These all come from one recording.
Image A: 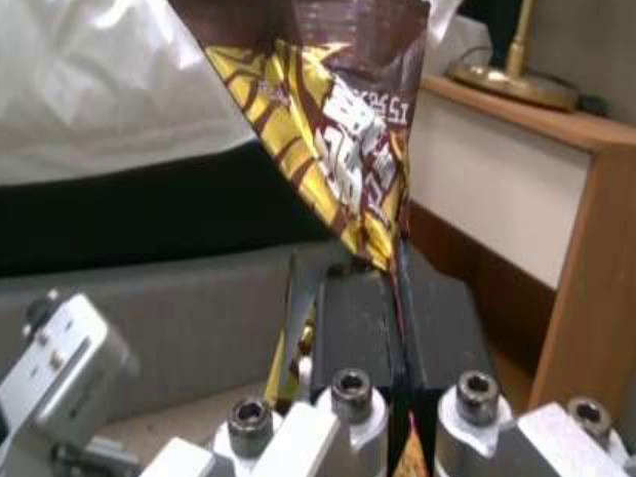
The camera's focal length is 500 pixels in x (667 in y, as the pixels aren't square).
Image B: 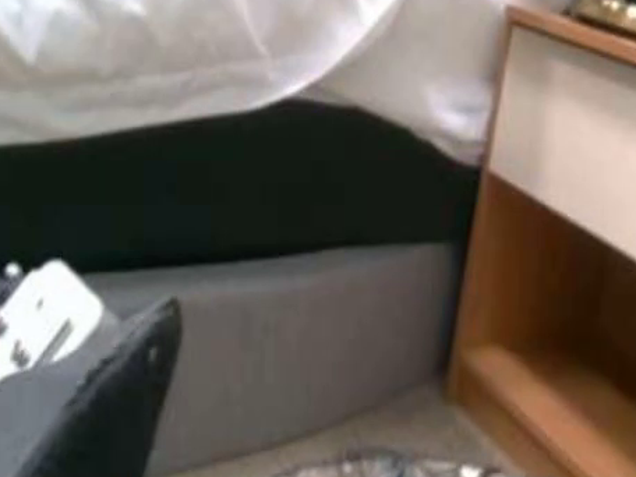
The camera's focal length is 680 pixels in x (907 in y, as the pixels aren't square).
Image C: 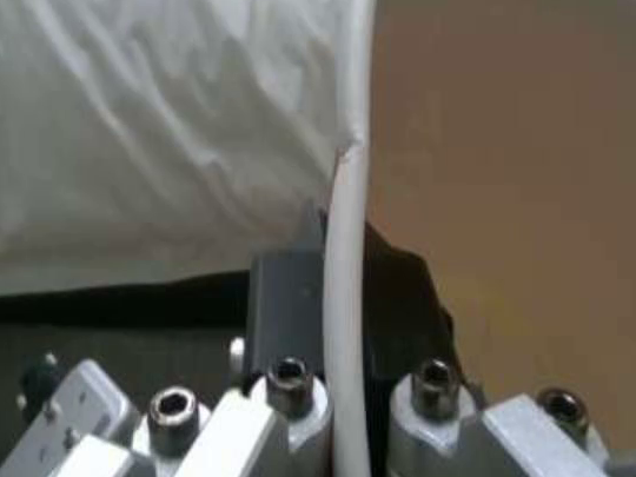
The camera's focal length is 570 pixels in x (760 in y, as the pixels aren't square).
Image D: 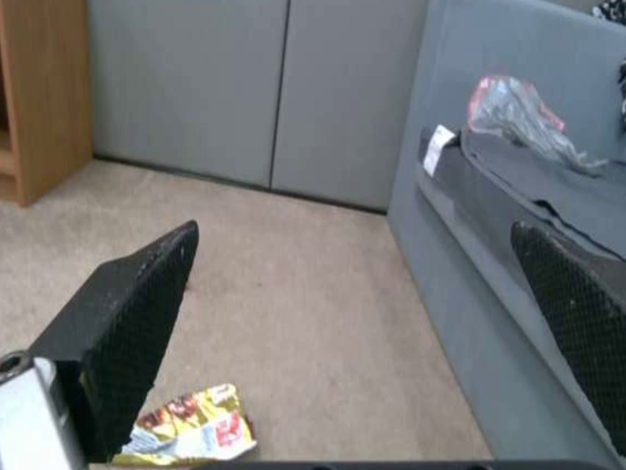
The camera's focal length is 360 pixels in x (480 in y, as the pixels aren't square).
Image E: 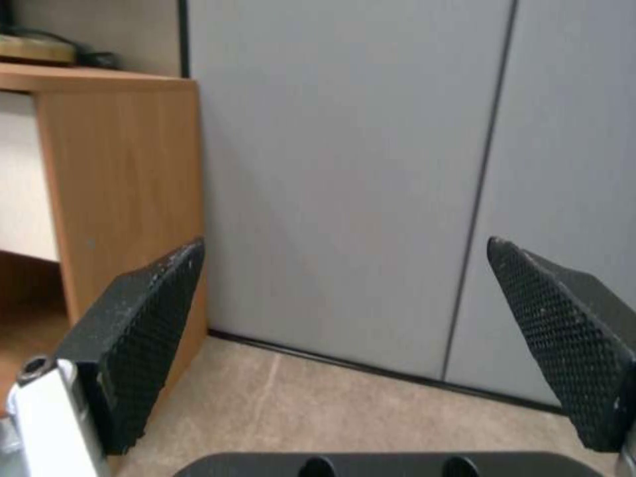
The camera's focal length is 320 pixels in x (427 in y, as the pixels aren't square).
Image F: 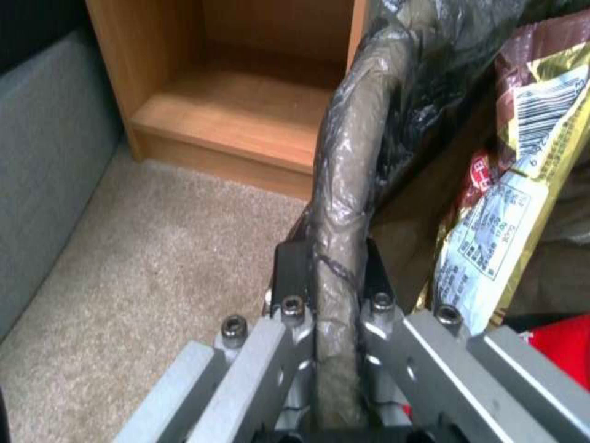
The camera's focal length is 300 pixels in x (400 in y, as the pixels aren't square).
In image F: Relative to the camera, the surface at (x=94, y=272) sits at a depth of 0.45 m.
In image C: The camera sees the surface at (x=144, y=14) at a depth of 0.57 m.
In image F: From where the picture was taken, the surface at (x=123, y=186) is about 0.54 m away.
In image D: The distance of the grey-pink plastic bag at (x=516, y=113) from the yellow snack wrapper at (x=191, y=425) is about 0.84 m.
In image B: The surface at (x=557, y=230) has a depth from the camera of 1.02 m.
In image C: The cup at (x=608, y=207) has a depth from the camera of 0.19 m.
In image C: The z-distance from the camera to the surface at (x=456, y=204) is 0.20 m.
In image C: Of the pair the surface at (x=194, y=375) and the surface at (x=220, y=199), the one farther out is the surface at (x=194, y=375).
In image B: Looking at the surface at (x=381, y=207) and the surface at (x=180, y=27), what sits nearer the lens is the surface at (x=180, y=27).
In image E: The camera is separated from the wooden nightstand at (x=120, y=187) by 0.47 m.
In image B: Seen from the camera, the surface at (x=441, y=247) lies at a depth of 0.96 m.
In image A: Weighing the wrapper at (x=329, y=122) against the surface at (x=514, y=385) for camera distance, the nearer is the wrapper at (x=329, y=122).
